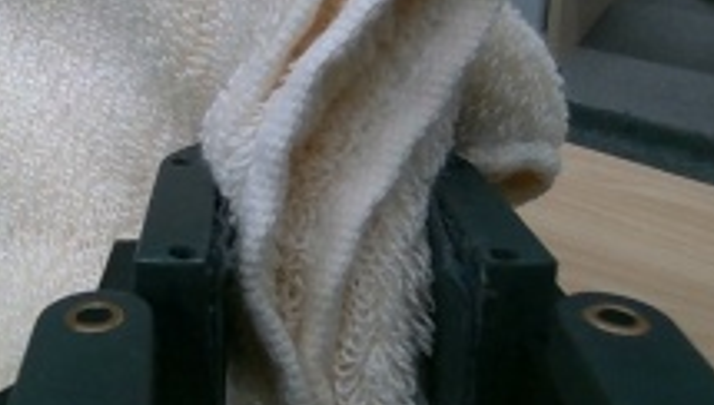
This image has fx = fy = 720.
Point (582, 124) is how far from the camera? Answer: 1495mm
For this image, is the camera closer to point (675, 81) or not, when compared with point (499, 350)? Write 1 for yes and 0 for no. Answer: 0
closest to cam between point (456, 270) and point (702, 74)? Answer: Point (456, 270)
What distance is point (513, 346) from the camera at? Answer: 77mm
